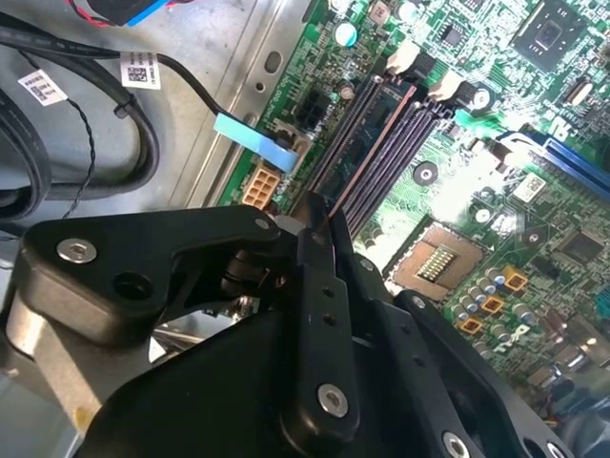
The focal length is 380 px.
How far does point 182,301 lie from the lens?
9.5cm

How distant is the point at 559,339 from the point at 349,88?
0.21 meters

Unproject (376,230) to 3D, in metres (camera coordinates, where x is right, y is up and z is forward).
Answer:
(0.036, -0.001, 0.192)

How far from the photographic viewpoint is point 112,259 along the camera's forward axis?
7.2cm

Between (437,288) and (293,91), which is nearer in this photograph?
(293,91)

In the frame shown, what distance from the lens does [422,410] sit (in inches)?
2.63

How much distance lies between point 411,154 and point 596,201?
0.11m

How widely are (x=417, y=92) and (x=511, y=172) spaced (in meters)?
0.07

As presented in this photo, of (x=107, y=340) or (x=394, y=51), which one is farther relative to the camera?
(x=394, y=51)

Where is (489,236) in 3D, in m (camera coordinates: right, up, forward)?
(0.098, -0.004, 0.198)

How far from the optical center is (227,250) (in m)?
0.10

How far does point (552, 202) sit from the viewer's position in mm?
190

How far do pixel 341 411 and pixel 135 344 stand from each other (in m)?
0.04

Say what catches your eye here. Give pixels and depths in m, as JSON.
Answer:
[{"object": "ram", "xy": [364, 150], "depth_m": 0.165}]

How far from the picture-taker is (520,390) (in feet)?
0.84

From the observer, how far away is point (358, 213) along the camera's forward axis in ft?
0.59

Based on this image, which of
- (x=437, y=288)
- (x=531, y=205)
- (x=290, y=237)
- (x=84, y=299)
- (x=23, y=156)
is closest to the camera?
(x=84, y=299)

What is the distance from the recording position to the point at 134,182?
179 mm
